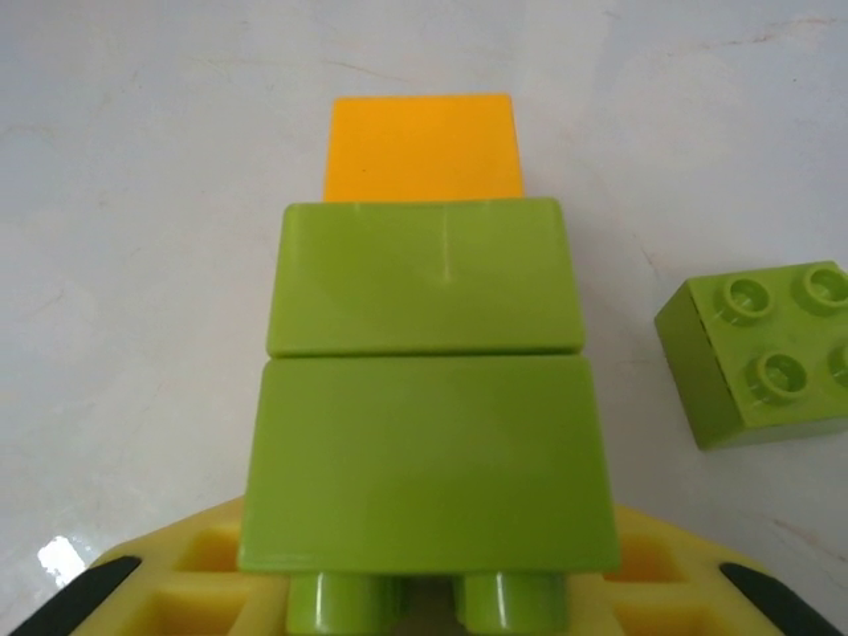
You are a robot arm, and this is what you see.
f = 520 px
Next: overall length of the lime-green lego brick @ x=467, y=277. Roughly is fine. Around 4 cm.
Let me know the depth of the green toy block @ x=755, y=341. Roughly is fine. Around 10 cm.
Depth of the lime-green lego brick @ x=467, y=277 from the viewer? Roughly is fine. Around 6 cm.
